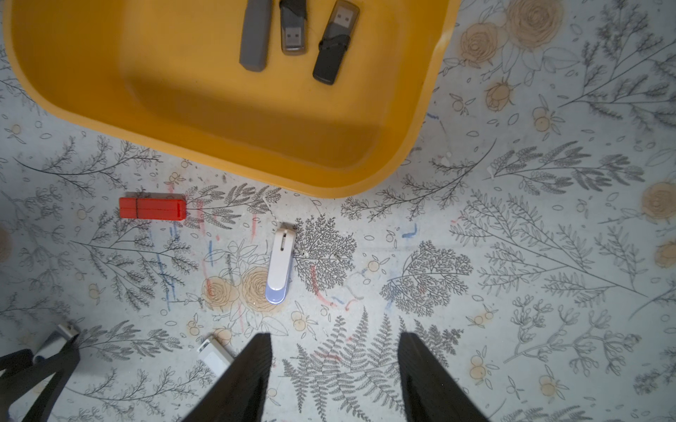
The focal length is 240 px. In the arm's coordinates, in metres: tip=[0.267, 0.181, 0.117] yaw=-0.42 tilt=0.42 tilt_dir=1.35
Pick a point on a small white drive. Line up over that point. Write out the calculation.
Small white drive: at (216, 356)
Spot straight below the gripper: (347, 267)
Offset right in the image ≈ -0.115 m
Offset up in the image ≈ -0.076 m
Image right, in the arm's axes = (cos(yaw), sin(yaw)) = (cos(-0.42), sin(-0.42)) = (0.913, -0.408)
Image up, in the arm's axes = (-sin(yaw), cos(yaw)) = (0.408, 0.913)
Move = offset right · image right + offset up · image up = -0.115 · (0.913, -0.408) + (-0.076) · (0.408, 0.913) = (-0.136, -0.022) m
Target = tip + move = (0.267, 0.181) + (-0.136, -0.022) = (0.131, 0.159) m
Length of the move = √((-0.136)² + (-0.022)²) = 0.138 m
Already lined up (within 0.02 m)? 0.138 ≥ 0.02, so no
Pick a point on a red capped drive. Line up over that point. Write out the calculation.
Red capped drive: at (153, 208)
Spot straight below the gripper: (347, 267)
Offset right in the image ≈ -0.165 m
Offset up in the image ≈ 0.046 m
Image right, in the arm's axes = (cos(yaw), sin(yaw)) = (cos(-0.42), sin(-0.42)) = (0.913, -0.408)
Image up, in the arm's axes = (-sin(yaw), cos(yaw)) = (0.408, 0.913)
Move = offset right · image right + offset up · image up = -0.165 · (0.913, -0.408) + 0.046 · (0.408, 0.913) = (-0.132, 0.109) m
Target = tip + move = (0.267, 0.181) + (-0.132, 0.109) = (0.135, 0.290) m
Length of the move = √((-0.132)² + 0.109²) = 0.171 m
Already lined up (within 0.02 m)? 0.171 ≥ 0.02, so no
